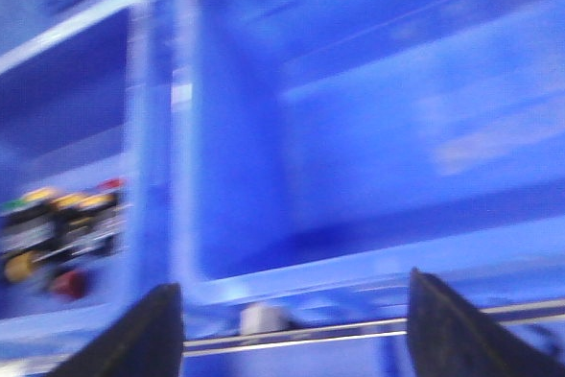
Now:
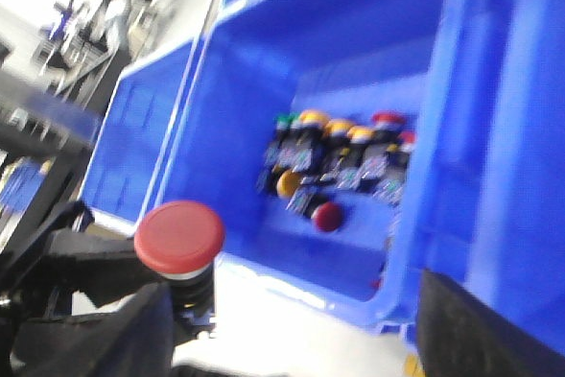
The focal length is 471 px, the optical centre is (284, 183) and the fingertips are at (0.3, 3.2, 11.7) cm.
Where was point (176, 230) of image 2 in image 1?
out of view
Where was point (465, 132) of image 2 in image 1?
[162, 164]
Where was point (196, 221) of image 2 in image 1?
out of view
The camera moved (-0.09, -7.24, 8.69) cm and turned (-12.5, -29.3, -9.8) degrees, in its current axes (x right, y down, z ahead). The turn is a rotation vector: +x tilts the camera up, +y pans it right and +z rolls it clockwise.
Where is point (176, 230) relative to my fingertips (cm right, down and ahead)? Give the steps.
Same point in image 1: out of view, so can't triangulate
Depth: about 21.2 cm
Right of the camera = (x - centre x) * depth / focal length = (176 - 284) * 21.2 / 471 = -4.9 cm
Down from the camera = (y - centre y) * depth / focal length = (230 - 183) * 21.2 / 471 = 2.1 cm
Offset = (right, down, depth) - fingertips = (-4.9, 2.1, 21.2) - (0.3, 3.2, 11.7) = (-5.2, -1.1, 9.5) cm
Between the fingers? no
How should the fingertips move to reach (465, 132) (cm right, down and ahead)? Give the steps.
Same point in image 1: (162, 164)
Lens distortion: small
With the camera's turn undone = (162, 164) rotated by (12.5, 29.3, 9.8) degrees = (423, 56)
Disparity in y = 56 - 132 = -76 px
Pixels from centre = 56 - 183 = -127 px
Depth = (focal length * move down - pixels from centre * move ahead) / disparity = (471 * (-7.24) - (-127) * 8.69) / (-76) = (-3410.04 - (-1103.63)) / (-76) = -2306.41 / (-76) = 30.3 cm
Right of the camera = (x - centre x) * depth / focal length = (465 - 284) * 30.3 / 471 = 11.6 cm
Down from the camera = (y - centre y) * depth / focal length = (132 - 183) * 30.3 / 471 = -3.3 cm
Offset = (right, down, depth) - fingertips = (11.6, -3.3, 30.3) - (0.3, 3.2, 11.7) = (11.3, -6.5, 18.6) cm
Between the fingers? no
